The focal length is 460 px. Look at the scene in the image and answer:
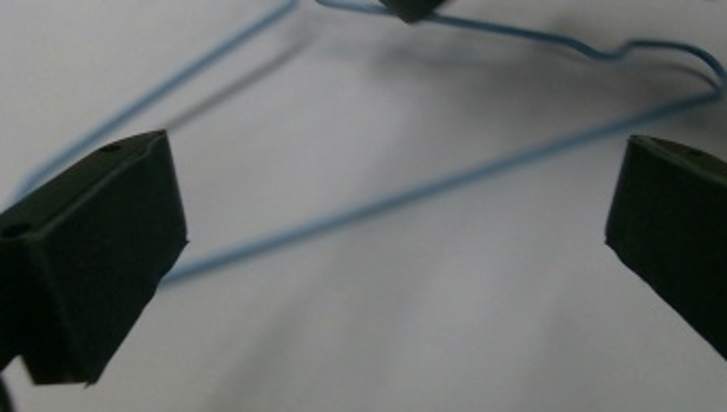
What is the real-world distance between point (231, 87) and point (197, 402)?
130 millimetres

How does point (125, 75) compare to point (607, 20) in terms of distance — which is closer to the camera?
point (125, 75)

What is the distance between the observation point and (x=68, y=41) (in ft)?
0.689

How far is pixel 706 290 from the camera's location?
7.3 cm

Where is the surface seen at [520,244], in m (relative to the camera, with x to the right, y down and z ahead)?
(0.063, 0.015, 0.183)

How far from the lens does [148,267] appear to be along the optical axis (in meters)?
0.080

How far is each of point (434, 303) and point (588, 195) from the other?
0.287 feet

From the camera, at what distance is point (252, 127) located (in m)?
0.196

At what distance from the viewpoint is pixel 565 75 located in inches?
9.08

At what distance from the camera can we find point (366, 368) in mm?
155

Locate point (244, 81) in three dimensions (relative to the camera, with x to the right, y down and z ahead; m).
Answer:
(-0.054, -0.057, 0.208)

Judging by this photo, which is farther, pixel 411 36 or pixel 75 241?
pixel 411 36

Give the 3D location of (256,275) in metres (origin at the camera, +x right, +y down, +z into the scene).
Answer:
(-0.038, 0.025, 0.166)

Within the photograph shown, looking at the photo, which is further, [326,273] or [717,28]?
[717,28]

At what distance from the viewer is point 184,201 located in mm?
177

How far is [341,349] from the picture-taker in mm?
157

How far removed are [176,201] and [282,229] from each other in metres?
0.088

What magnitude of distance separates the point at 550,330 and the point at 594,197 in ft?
0.216

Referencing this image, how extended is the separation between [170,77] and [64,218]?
0.532 feet

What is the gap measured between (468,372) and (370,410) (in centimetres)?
3.6

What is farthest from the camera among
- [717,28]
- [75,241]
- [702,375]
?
[717,28]

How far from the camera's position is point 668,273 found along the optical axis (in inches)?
3.16

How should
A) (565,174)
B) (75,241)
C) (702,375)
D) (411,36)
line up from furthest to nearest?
(411,36) → (565,174) → (702,375) → (75,241)
